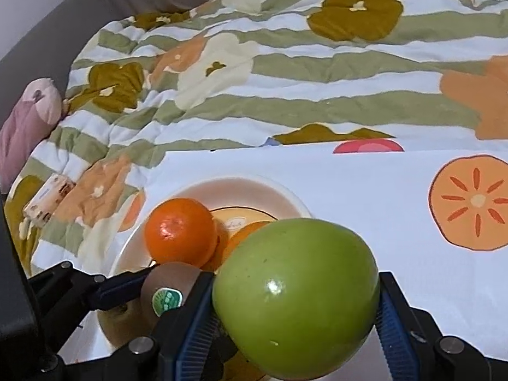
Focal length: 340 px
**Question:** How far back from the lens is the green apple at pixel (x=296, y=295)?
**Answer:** That's 3.5 inches.

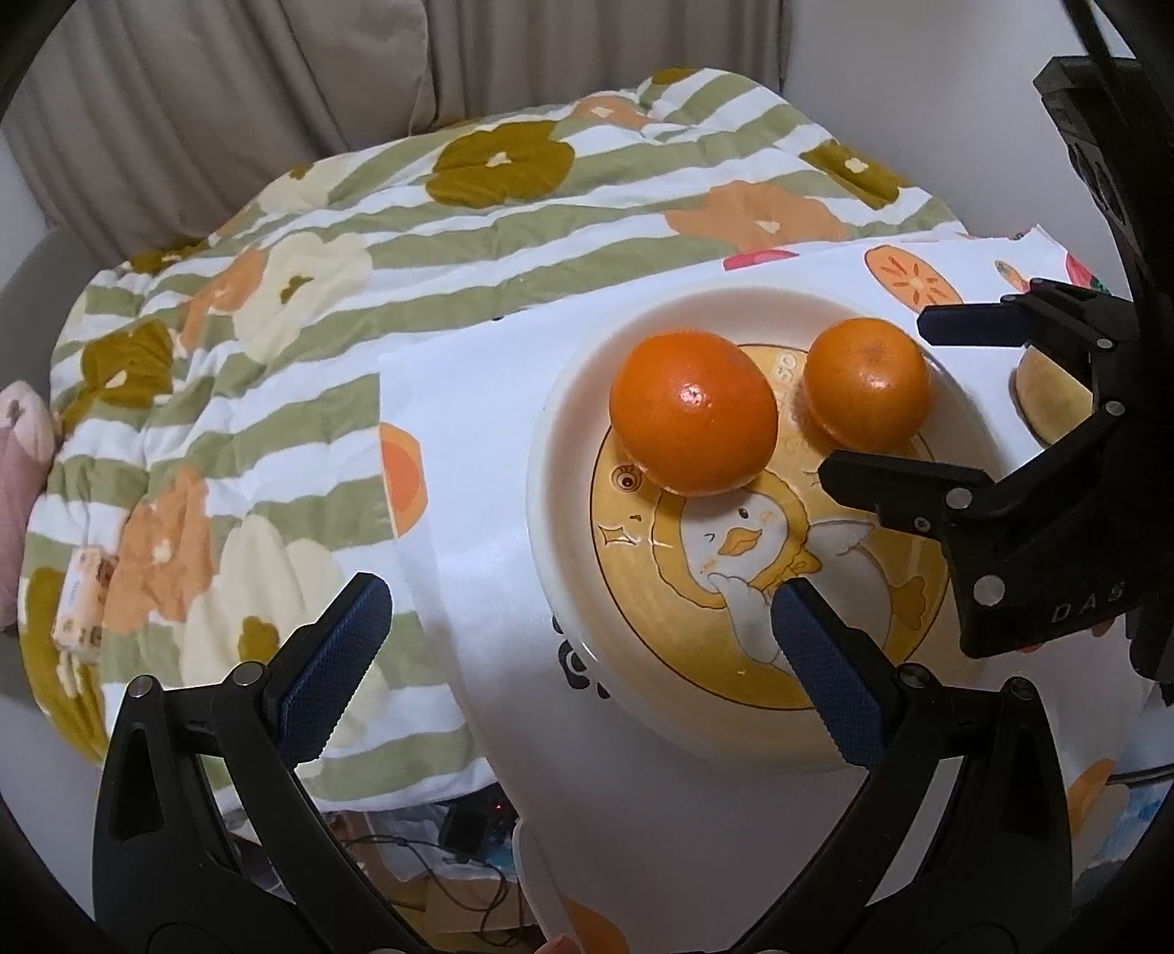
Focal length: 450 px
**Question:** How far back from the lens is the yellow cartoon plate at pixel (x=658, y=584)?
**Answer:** That's 6.0 inches.

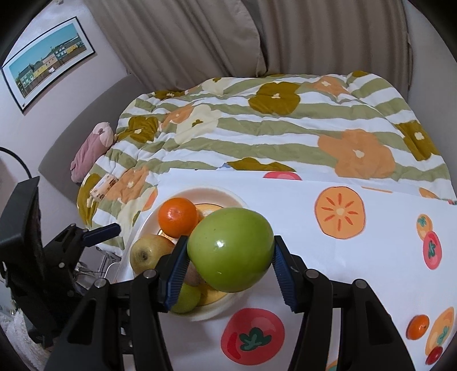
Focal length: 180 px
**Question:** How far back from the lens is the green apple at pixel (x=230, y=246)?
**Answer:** That's 3.5 inches.

